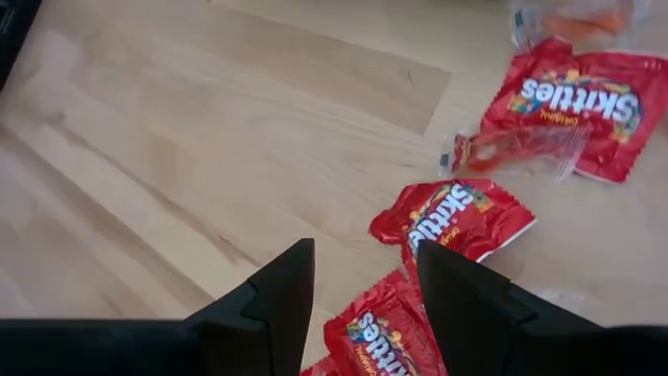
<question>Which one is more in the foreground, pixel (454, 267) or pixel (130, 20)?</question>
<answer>Pixel (454, 267).</answer>
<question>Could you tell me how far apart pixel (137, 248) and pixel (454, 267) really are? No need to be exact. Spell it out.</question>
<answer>Thirty-three centimetres.</answer>
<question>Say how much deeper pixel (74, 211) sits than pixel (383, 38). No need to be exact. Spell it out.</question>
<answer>Eleven centimetres.</answer>
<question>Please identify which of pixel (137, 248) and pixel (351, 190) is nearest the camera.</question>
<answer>Pixel (351, 190).</answer>
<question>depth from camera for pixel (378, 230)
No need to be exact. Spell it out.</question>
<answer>Twenty-three centimetres.</answer>
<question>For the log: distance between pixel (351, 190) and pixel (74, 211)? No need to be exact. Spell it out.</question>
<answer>Thirty-two centimetres.</answer>
